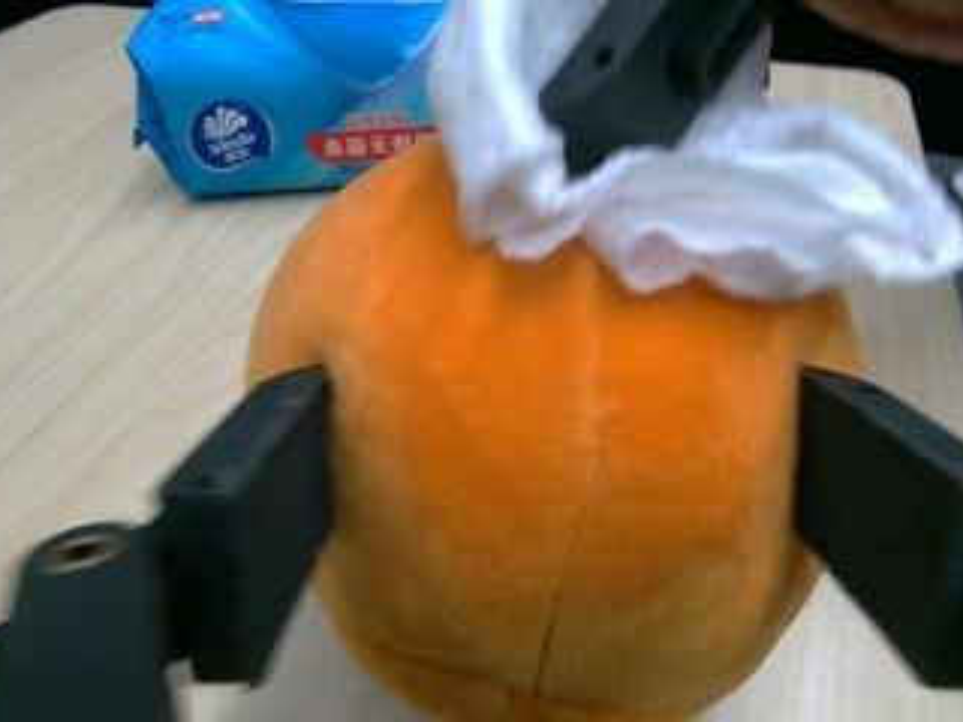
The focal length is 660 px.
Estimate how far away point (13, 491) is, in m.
0.19
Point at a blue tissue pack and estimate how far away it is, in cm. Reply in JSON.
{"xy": [284, 82], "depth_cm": 26.2}
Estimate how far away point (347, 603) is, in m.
0.09
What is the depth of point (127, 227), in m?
0.29
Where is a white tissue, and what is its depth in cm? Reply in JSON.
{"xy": [786, 209], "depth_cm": 8.9}
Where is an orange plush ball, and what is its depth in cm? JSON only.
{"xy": [567, 570], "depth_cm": 7.4}
